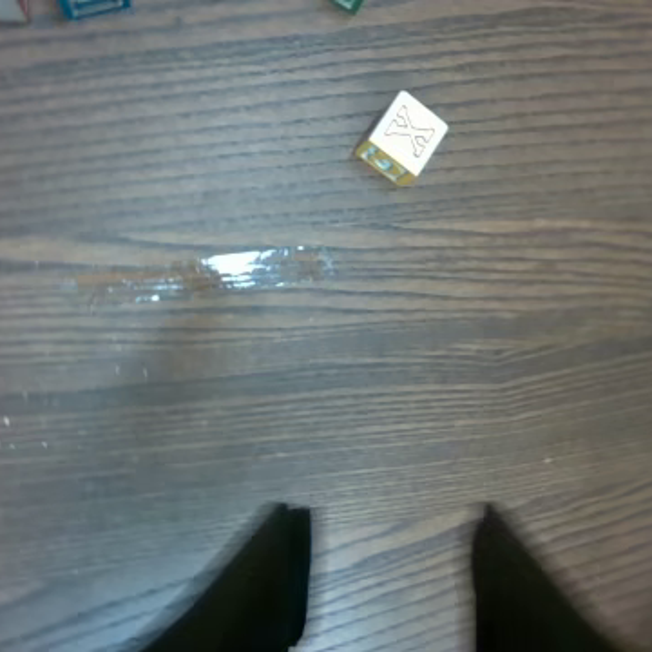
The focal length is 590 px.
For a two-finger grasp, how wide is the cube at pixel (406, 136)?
approximately 30 millimeters
